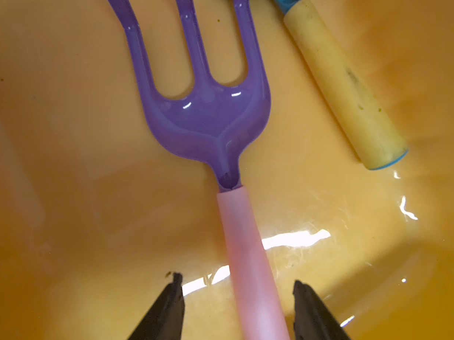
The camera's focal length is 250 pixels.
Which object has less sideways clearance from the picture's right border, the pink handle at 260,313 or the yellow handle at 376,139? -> the yellow handle
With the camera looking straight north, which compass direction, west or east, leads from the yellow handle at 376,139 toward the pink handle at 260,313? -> west
